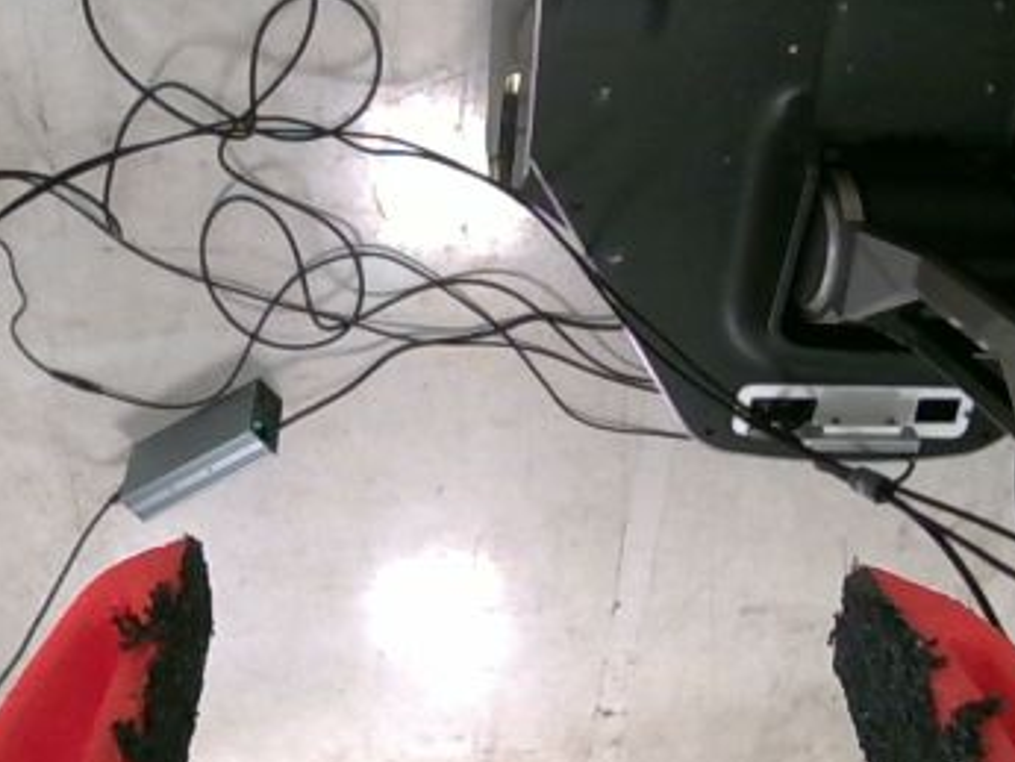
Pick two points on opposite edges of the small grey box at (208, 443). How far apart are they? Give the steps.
Physical span ≈ 21.9 cm
Edge pixels: (122, 490), (281, 405)
Apparent span = √((281 − 122)² + (490 − 405)²) = 180 px
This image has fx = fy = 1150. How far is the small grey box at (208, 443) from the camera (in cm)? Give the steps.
Depth = focal length × physical span ÷ apparent span = 1150 × 21.9 ÷ 180 = 139.9 cm
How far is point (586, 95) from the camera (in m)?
0.883
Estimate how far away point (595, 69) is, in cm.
87.4
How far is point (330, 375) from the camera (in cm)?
139.8
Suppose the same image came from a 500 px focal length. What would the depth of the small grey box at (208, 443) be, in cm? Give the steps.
Depth = focal length × physical span ÷ apparent span = 500 × 21.9 ÷ 180 = 60.8 cm
